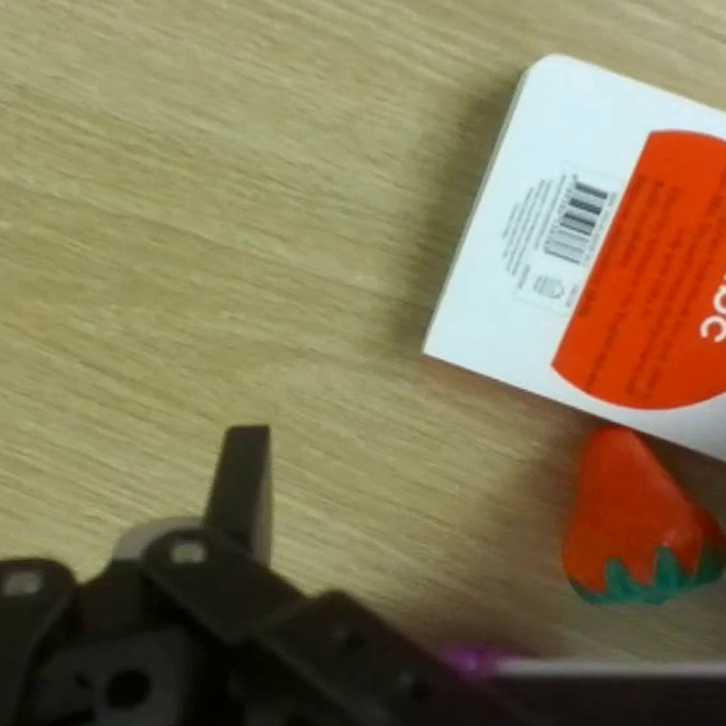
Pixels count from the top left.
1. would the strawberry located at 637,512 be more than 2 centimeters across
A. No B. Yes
B. Yes
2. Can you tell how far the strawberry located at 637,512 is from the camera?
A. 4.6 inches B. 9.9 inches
B. 9.9 inches
